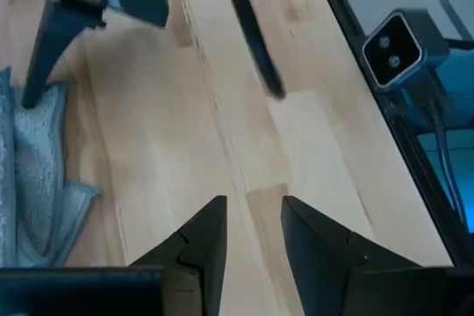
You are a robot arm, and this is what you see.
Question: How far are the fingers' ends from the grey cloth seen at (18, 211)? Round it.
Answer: I estimate 6 inches.

